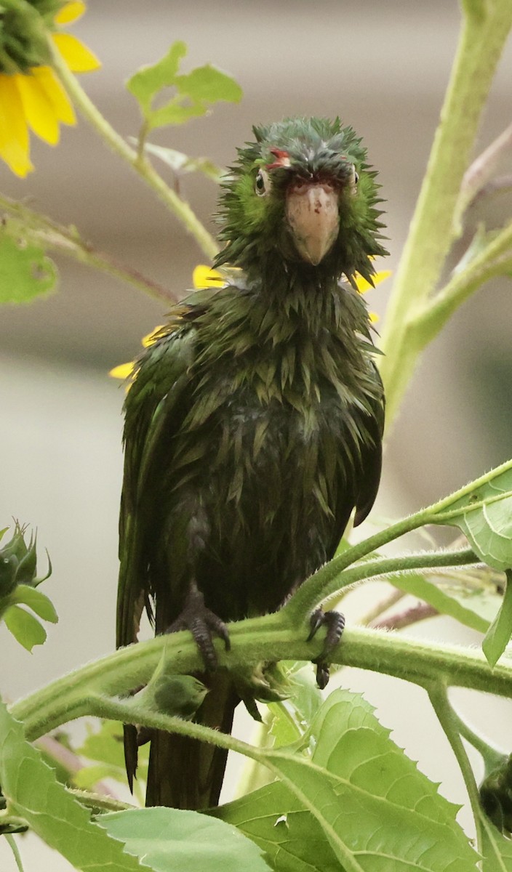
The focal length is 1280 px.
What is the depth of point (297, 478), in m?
0.57
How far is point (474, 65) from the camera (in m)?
0.66
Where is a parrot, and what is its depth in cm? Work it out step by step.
Location: (253, 420)
Opposite edges: (164, 802), (321, 122)
Span in pixels = sqrt((321 - 164)**2 + (802 - 122)**2) = 698 px
Actual span ~ 31.0 cm
Distance from the camera = focal length * actual span / span in pixels = 1280 * 31.0 / 698 = 56.8 cm
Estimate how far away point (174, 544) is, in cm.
57.3
